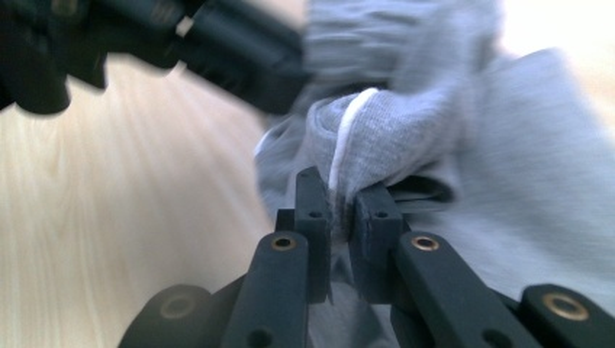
Operator: distance camera pixel (57, 145)
In cm, please. Tell me briefly.
Robot: About 30 cm.
Operator: distance camera pixel (572, 32)
In cm, please. Tell me briefly.
Robot: About 23 cm.
Operator: distance camera pixel (344, 200)
In cm, please. Tell me briefly.
Robot: About 9 cm.
Operator: distance camera the cloth near (392, 131)
In cm, please. Tell me briefly.
Robot: About 9 cm.
Operator: distance camera pixel (345, 167)
In cm, please. Tell me briefly.
Robot: About 9 cm.
Operator: distance camera pixel (129, 302)
In cm, please. Tell me briefly.
Robot: About 19 cm.
